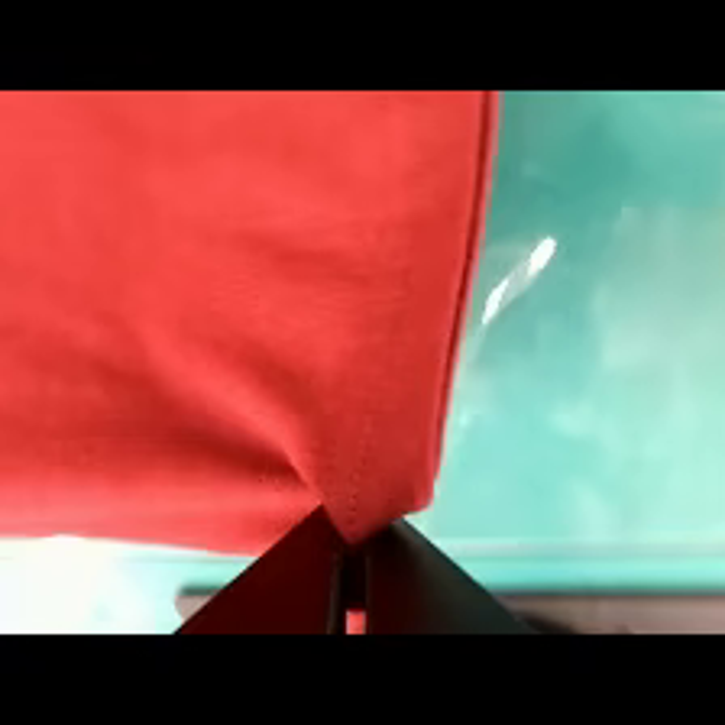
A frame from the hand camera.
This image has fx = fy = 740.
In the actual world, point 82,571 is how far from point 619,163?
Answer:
28.2 cm.
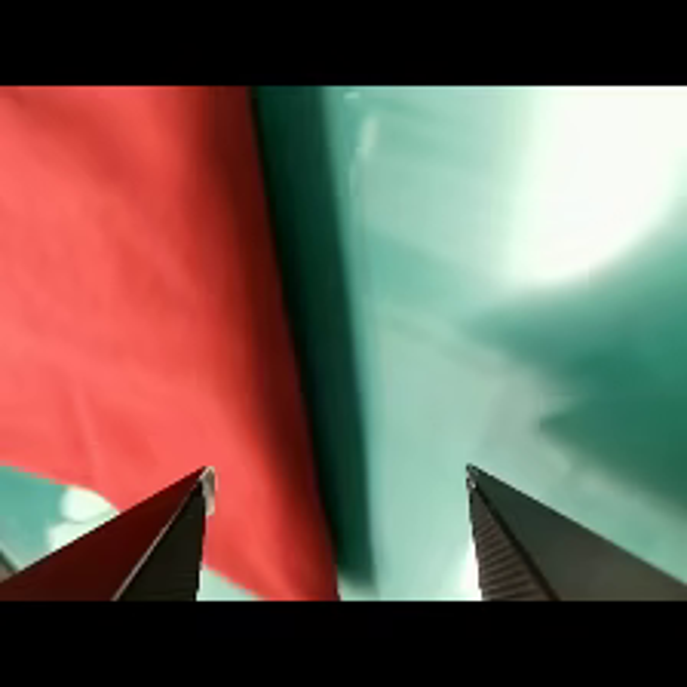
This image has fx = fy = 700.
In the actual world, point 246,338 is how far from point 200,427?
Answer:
4.3 cm.
